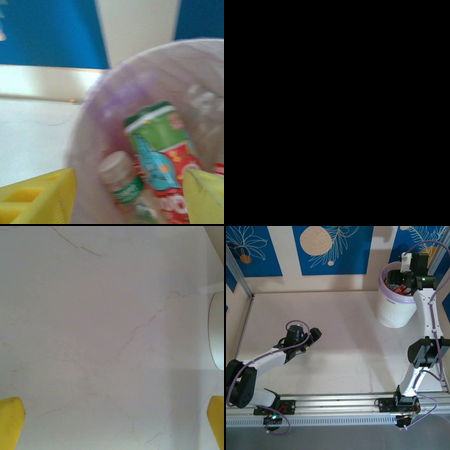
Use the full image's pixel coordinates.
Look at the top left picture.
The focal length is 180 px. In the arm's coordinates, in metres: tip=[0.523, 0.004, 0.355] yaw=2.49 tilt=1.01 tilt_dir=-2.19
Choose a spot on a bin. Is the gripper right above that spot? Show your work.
Bin: pixel (119, 98)
Going straight down, the gripper lands at: (134, 201)
Error right in the picture ≈ -0.015 m
Error up in the picture ≈ 0.098 m
Picture right, in the arm's axes = (cos(yaw), sin(yaw)) = (cos(2.49), sin(2.49)) = (-0.795, 0.606)
Picture up, in the arm's axes = (-sin(yaw), cos(yaw)) = (-0.606, -0.795)
Move = error right · picture right + error up · picture up = -0.015 · (-0.795, 0.606) + 0.098 · (-0.606, -0.795) = (-0.047, -0.087) m
Target = tip + move = (0.523, 0.004) + (-0.047, -0.087) = (0.476, -0.083) m
Length of the move = √((-0.047)² + (-0.087)²) = 0.099 m
Lined up (within 0.02 m)? 0.099 ≥ 0.02, so no
